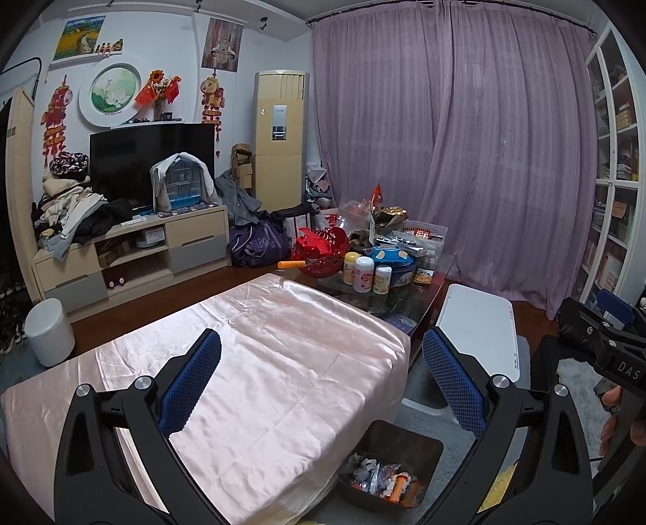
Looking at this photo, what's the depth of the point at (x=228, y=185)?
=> 189.4 centimetres
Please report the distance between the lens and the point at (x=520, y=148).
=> 119.0 centimetres
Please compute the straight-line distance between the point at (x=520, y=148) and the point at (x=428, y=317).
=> 139.3 centimetres
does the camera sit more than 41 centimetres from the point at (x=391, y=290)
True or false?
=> True
